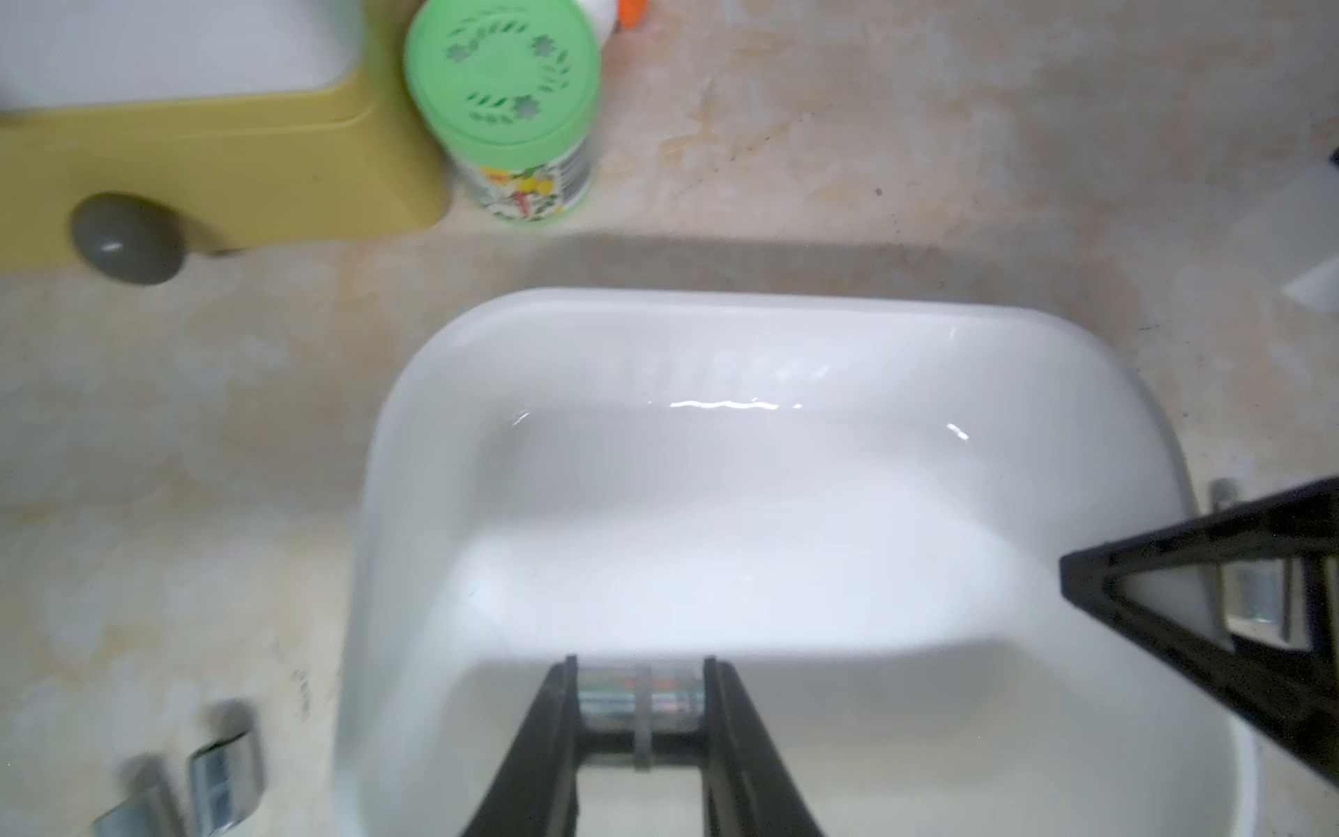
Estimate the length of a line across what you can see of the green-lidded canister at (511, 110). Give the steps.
Real span ≈ 6.0 cm
Edges: (420, 110), (596, 110)
Apparent span = 596 − 420 = 176 px
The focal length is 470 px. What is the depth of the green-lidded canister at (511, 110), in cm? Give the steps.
Depth = focal length × real span ÷ apparent span = 470 × 6.0 ÷ 176 = 16.0 cm
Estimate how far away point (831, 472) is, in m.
0.203
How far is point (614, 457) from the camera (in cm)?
19.7
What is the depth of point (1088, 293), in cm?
22.8
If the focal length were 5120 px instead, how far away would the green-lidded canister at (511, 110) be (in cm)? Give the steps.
Depth = focal length × real span ÷ apparent span = 5120 × 6.0 ÷ 176 = 174.5 cm
